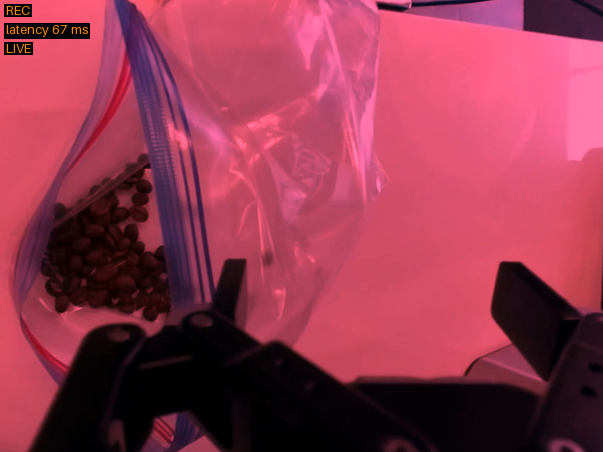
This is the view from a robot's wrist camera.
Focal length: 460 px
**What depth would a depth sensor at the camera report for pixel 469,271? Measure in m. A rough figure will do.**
0.47

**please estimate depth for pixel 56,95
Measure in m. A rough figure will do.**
0.23

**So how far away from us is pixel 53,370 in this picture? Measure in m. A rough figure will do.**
0.24

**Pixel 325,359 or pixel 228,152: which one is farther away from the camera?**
pixel 325,359

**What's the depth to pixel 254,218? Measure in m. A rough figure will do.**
0.19

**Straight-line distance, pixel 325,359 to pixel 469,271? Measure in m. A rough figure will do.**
0.20

